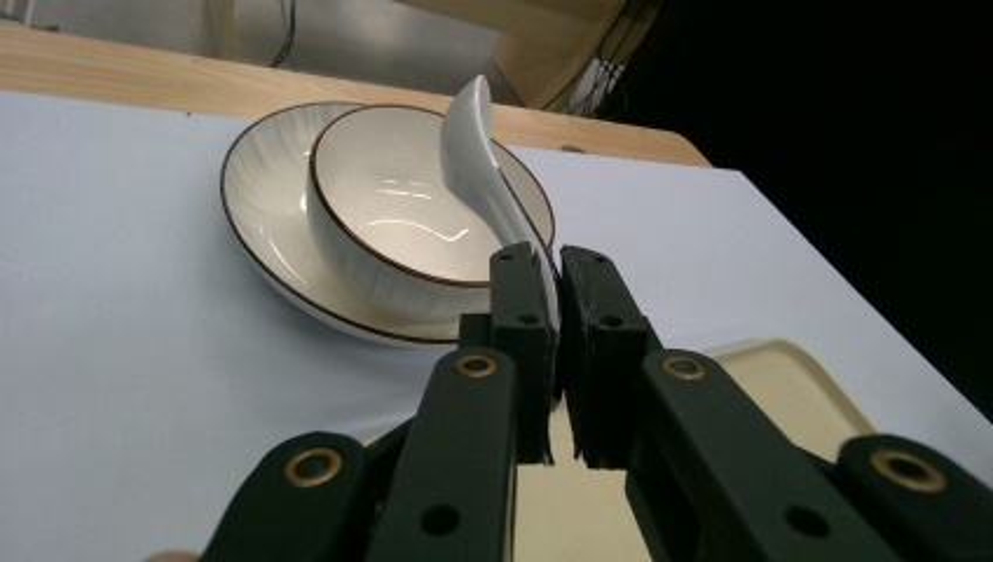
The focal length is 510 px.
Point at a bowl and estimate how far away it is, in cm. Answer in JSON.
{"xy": [408, 244], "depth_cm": 26.7}
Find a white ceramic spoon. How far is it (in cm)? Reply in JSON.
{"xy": [476, 183], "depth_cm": 14.4}
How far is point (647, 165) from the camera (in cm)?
51.8
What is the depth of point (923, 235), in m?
0.922
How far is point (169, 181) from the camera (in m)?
0.260
